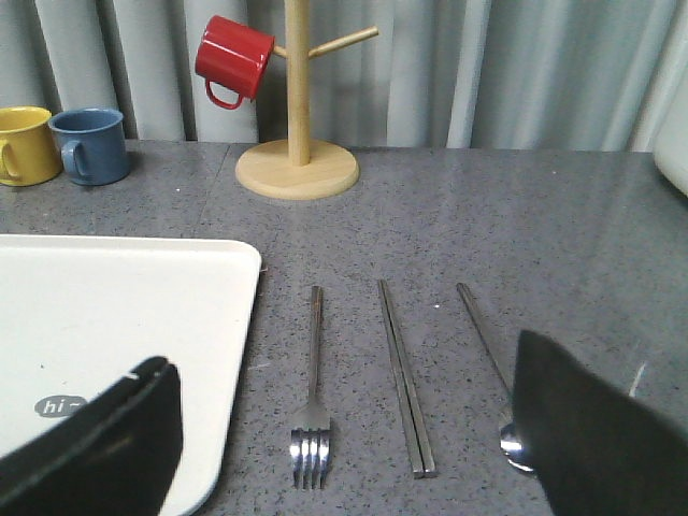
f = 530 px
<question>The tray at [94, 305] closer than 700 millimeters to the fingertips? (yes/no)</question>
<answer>Yes.</answer>
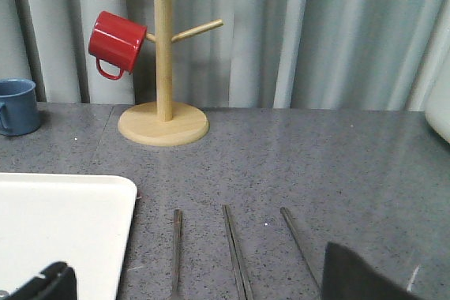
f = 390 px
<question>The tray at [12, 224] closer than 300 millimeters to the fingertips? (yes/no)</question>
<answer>No.</answer>
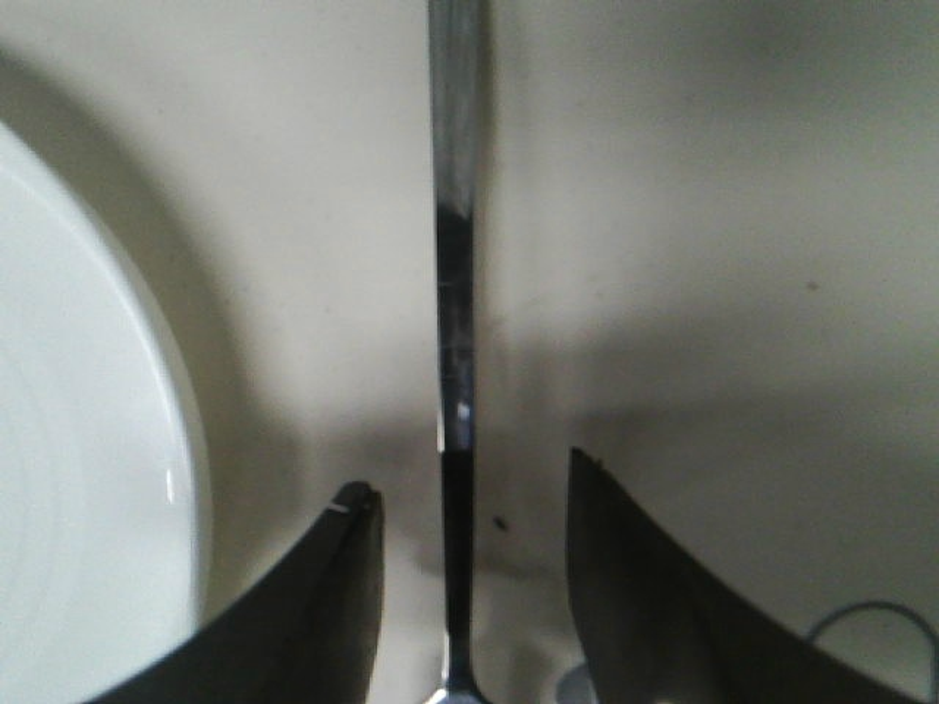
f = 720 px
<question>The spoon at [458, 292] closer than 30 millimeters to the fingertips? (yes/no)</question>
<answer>No.</answer>
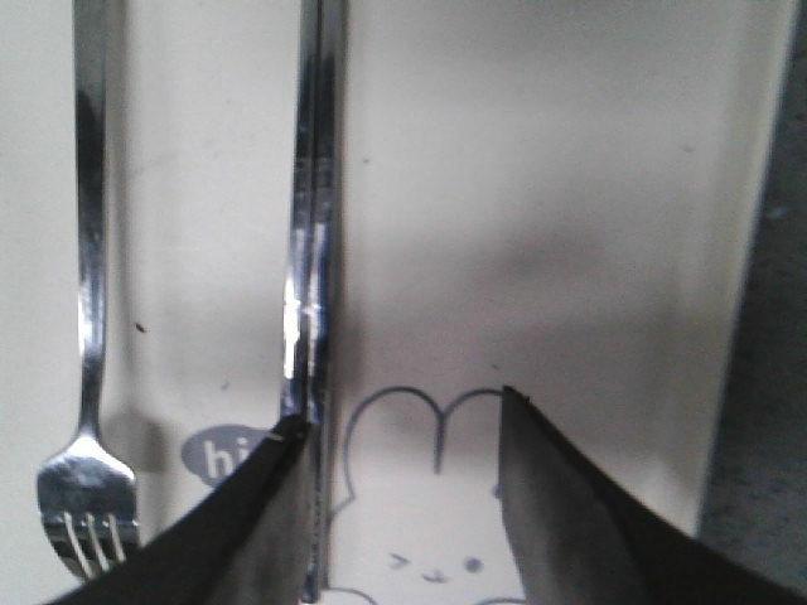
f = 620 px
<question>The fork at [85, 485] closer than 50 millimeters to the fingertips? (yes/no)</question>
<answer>No.</answer>
